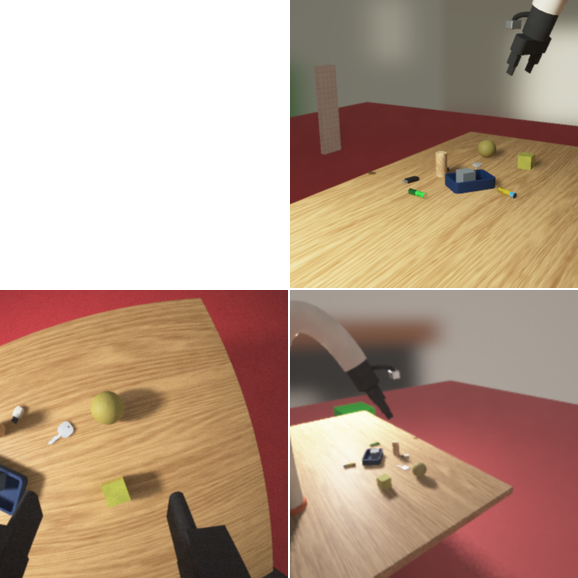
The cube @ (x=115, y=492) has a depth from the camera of 337 mm.
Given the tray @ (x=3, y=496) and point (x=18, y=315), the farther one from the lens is point (x=18, y=315).
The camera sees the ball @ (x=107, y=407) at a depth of 328 mm.
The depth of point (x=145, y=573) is 368 mm.
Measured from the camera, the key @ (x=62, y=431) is 367 mm away.
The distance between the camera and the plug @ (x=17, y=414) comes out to 352 mm.
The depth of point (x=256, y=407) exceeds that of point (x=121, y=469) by 934 mm.
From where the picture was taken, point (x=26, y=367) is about 370 mm away.
